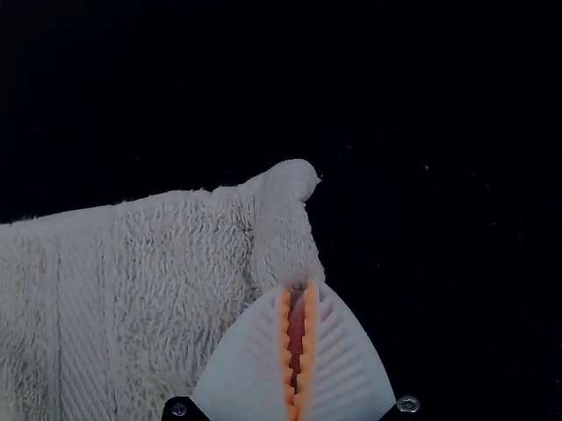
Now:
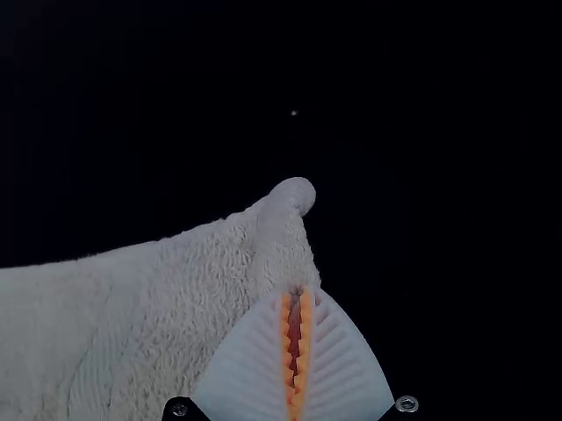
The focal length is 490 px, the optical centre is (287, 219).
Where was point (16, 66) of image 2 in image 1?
out of view
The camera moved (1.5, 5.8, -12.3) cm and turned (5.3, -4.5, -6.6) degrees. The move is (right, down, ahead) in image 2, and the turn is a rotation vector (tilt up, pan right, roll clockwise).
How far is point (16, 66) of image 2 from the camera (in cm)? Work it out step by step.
Same point in image 1: out of view, so can't triangulate
Estimated depth ≈ 33.5 cm
